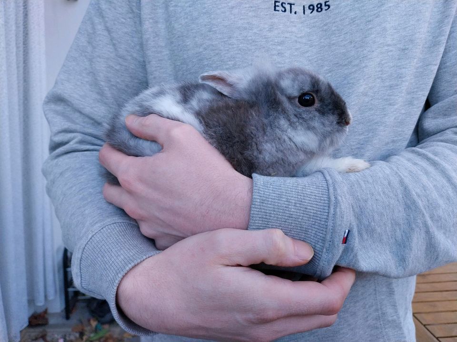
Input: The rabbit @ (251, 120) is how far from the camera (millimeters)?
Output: 457 mm
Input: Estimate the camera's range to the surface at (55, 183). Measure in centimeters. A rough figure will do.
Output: 48 cm
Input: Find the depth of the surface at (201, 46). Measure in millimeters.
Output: 487 mm
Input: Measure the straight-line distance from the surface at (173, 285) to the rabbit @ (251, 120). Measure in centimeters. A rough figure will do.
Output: 16 cm
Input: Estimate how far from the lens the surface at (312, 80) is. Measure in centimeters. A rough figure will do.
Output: 47 cm
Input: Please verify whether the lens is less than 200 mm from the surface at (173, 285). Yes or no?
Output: no
